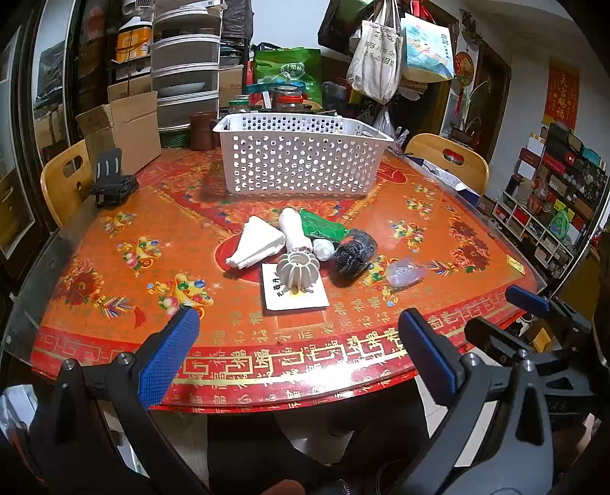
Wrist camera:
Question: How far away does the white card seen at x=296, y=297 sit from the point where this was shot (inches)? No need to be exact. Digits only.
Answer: 9

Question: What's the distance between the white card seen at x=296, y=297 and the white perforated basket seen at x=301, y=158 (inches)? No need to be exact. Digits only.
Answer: 9

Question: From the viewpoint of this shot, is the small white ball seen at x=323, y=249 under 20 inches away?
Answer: yes

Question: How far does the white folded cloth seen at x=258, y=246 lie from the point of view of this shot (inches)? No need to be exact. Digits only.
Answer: 10

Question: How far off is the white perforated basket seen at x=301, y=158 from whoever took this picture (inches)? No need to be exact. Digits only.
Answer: 14

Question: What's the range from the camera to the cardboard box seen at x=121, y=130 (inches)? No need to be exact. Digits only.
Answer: 14

